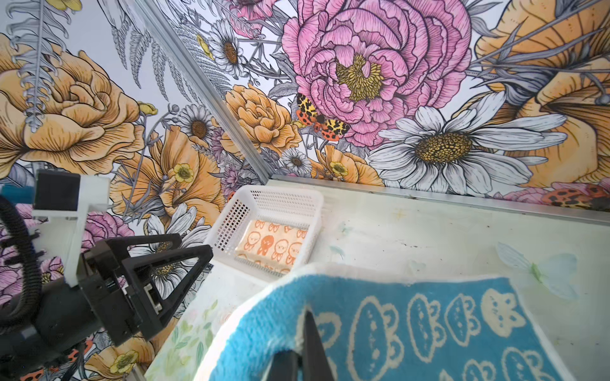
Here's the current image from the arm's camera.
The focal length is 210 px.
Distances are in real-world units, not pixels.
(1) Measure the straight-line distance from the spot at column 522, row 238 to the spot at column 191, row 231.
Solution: 0.859 meters
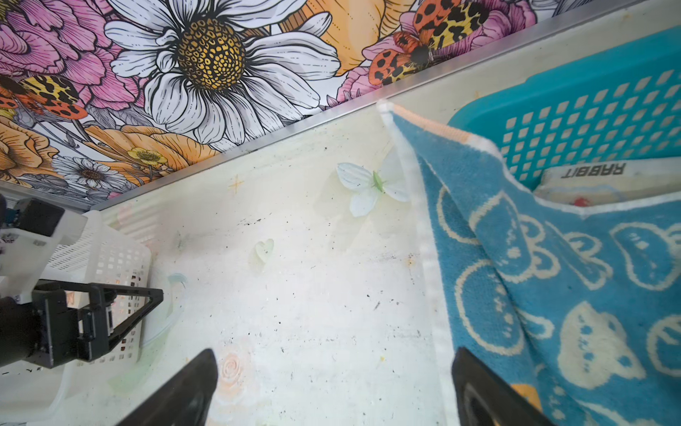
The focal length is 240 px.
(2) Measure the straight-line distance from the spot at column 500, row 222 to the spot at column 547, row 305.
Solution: 0.059 meters
